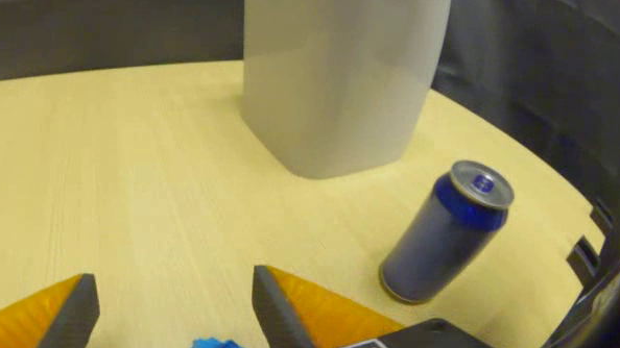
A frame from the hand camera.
Q: Give the depth of the surface at <89, 98> relative to the camera.
A: approximately 454 millimeters
Q: Give the depth of the surface at <312, 64> relative to the camera.
A: approximately 315 millimeters
Q: Give the depth of the counter at <42, 187> relative to the camera.
A: approximately 265 millimeters
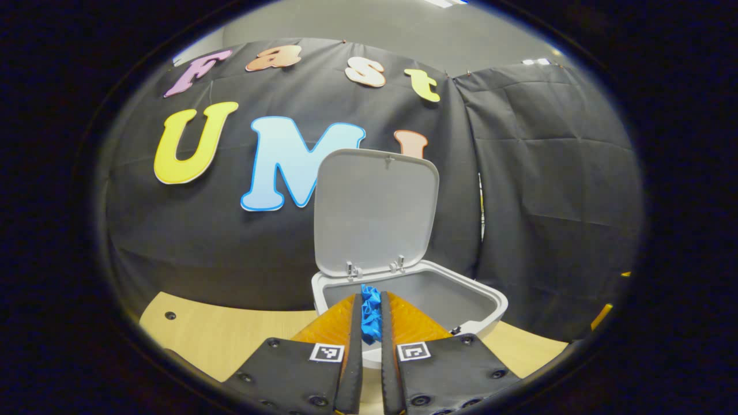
Q: Give the depth of the crumpled paper at <370, 318> relative to the camera.
A: approximately 104 millimeters
Q: Give the depth of the surface at <497, 282> relative to the camera.
A: approximately 675 millimeters
Q: Give the depth of the garbage bin at <481, 295> relative to the camera.
A: approximately 197 millimeters
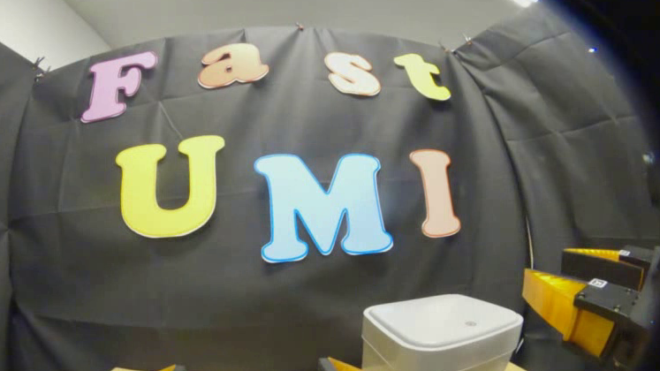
Q: Give the depth of the surface at <277, 59> relative to the camera.
A: approximately 921 millimeters
Q: Give the depth of the surface at <20, 326> relative to the camera.
A: approximately 404 millimeters
Q: Give the depth of the surface at <204, 192> relative to the camera.
A: approximately 736 millimeters
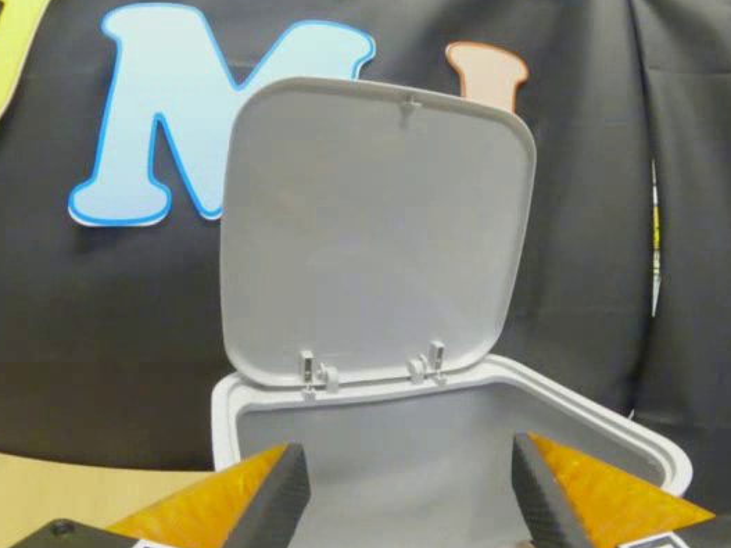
Q: Give the depth of the open bin at <641, 447> relative to the camera.
A: approximately 188 millimeters
Q: Give the depth of the surface at <717, 169> relative to the camera.
A: approximately 640 millimeters
Q: Give the depth of the surface at <601, 178> relative to the camera.
A: approximately 718 millimeters
